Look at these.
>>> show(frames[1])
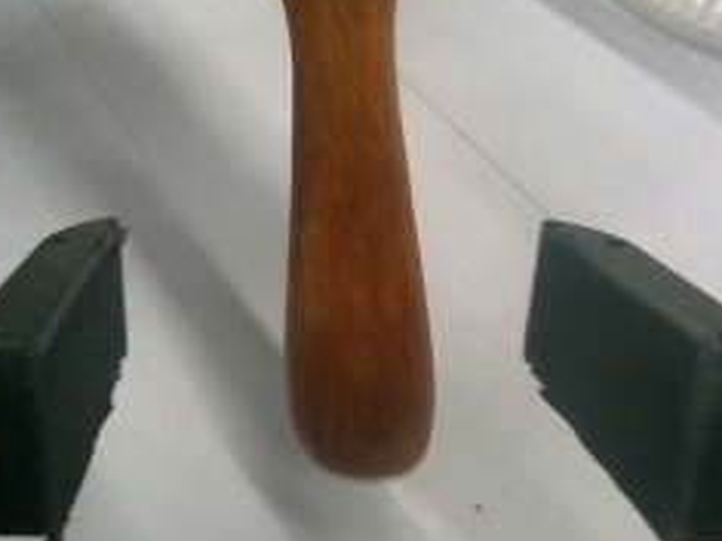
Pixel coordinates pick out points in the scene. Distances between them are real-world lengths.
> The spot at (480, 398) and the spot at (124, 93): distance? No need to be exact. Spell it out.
sixteen centimetres
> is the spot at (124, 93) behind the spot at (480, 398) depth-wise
yes
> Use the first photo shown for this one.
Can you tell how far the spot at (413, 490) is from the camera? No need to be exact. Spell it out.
eighteen centimetres
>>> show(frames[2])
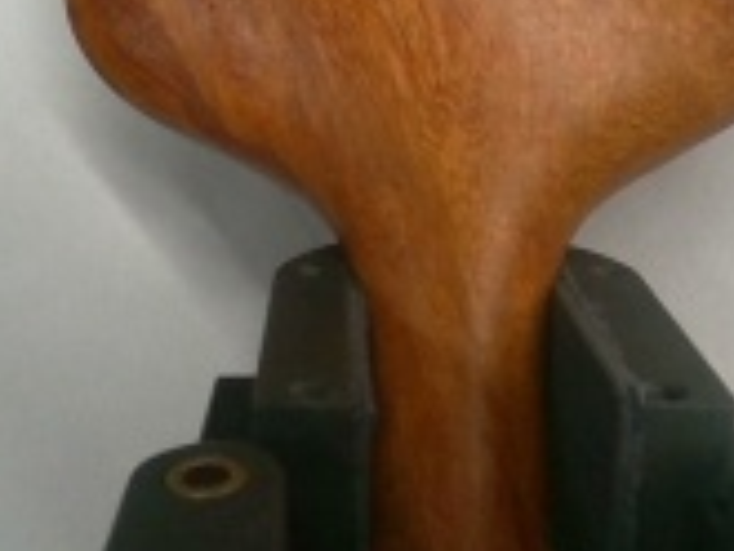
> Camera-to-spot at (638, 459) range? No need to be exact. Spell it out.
seven centimetres
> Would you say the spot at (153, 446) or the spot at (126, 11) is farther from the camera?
the spot at (153, 446)
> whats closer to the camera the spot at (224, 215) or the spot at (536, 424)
the spot at (536, 424)
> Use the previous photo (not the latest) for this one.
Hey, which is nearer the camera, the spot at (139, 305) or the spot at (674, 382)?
the spot at (674, 382)
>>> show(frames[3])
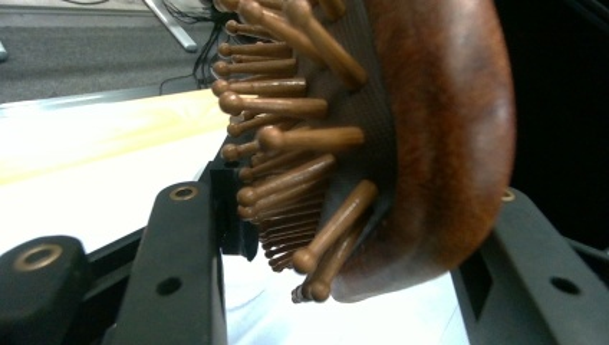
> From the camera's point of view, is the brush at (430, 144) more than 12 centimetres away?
no
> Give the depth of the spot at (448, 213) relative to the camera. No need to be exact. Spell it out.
five centimetres
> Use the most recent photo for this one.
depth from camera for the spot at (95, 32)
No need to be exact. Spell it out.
one hundred thirty-nine centimetres
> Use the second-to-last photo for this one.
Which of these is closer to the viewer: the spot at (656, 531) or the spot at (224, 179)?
the spot at (656, 531)
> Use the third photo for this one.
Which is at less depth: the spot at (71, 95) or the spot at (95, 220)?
the spot at (95, 220)
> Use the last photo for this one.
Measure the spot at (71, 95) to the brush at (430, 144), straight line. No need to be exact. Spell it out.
one hundred forty-two centimetres
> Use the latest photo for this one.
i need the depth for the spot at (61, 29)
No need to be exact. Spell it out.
one hundred thirty centimetres
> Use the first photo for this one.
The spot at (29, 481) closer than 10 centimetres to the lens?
yes
